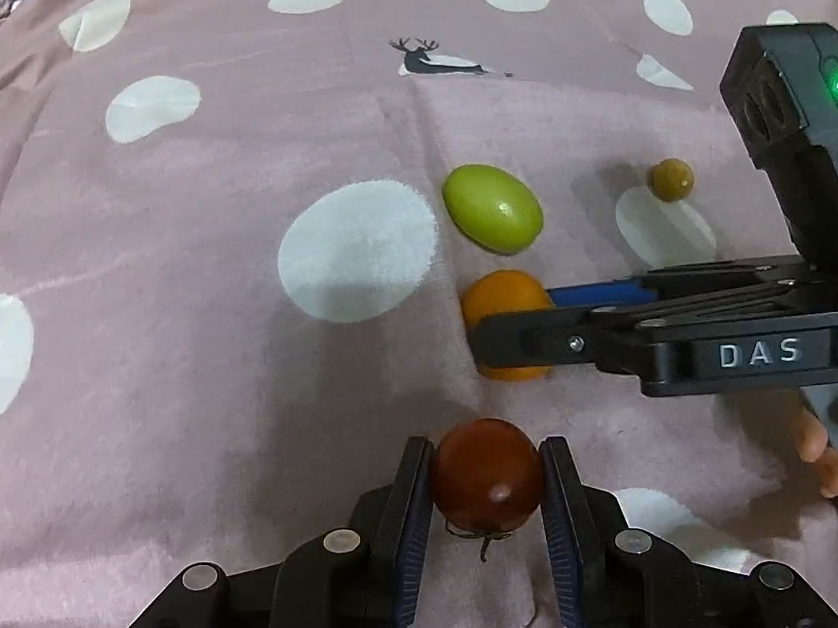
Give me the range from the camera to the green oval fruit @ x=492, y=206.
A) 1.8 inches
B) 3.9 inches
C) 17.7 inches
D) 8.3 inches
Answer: D)
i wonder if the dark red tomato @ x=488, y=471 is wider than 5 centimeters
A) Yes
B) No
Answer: B)
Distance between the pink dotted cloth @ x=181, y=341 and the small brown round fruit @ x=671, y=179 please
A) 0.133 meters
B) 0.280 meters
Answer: B)
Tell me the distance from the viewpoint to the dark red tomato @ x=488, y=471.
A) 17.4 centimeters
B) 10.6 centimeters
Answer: B)
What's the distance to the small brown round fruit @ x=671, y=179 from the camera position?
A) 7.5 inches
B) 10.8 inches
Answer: B)
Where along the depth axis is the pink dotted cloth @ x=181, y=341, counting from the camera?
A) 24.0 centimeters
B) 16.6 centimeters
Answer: B)
